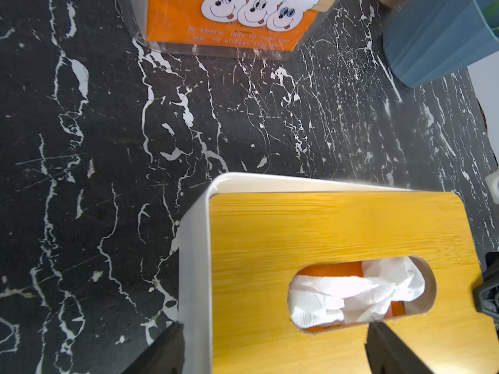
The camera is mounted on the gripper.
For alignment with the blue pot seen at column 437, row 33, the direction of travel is right.
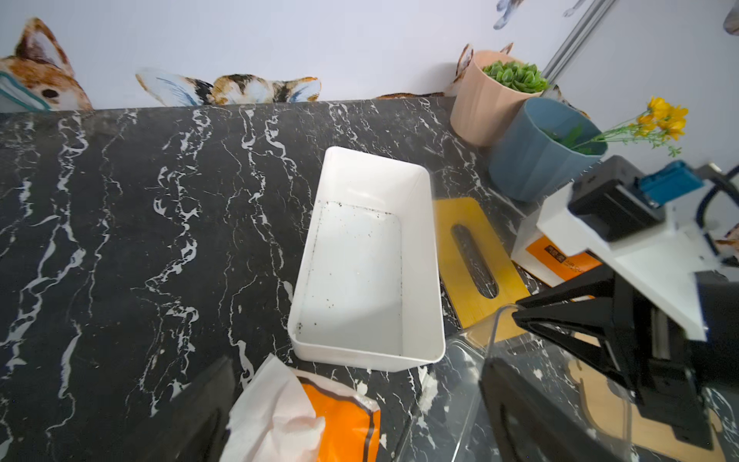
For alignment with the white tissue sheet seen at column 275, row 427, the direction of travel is left.
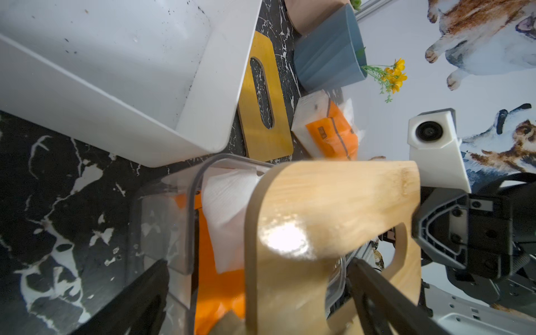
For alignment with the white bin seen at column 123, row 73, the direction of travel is left.
